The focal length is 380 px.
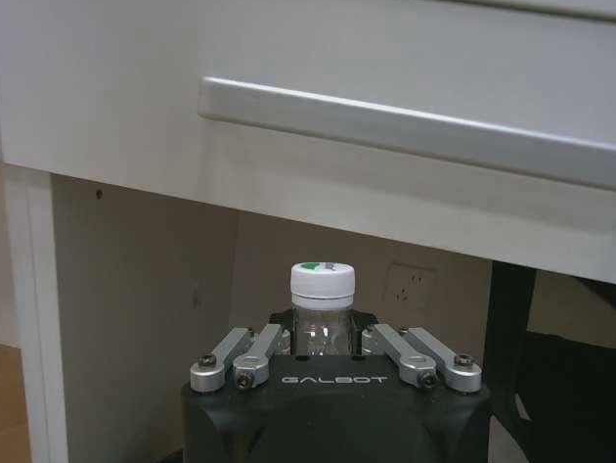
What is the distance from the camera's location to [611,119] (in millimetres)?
194

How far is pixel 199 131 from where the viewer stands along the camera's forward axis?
0.220 metres

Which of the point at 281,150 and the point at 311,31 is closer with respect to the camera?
the point at 311,31

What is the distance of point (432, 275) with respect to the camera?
0.698 meters

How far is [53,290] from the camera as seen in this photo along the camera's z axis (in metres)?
0.269

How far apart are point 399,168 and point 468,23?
78mm

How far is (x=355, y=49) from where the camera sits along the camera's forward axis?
0.199m

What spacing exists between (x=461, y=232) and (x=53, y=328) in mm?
290

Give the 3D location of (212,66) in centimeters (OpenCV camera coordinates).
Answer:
(-5.3, -9.1, 21.1)

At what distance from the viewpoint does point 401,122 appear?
19.7 cm

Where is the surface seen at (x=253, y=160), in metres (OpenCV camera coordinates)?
(-0.032, -0.041, 0.223)

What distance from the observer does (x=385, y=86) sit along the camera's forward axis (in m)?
0.205

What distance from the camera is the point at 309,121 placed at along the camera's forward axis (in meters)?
0.201

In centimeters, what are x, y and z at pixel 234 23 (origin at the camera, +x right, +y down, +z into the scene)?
(-3.9, -11.1, 20.2)

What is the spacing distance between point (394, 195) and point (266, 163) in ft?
0.249

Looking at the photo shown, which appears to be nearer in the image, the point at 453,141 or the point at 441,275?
the point at 453,141

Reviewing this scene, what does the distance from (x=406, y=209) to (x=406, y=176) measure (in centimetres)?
1.9

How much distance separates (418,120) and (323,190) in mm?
64

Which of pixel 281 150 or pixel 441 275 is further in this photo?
pixel 441 275

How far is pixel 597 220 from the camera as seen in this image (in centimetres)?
20.9

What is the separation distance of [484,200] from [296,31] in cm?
13.7
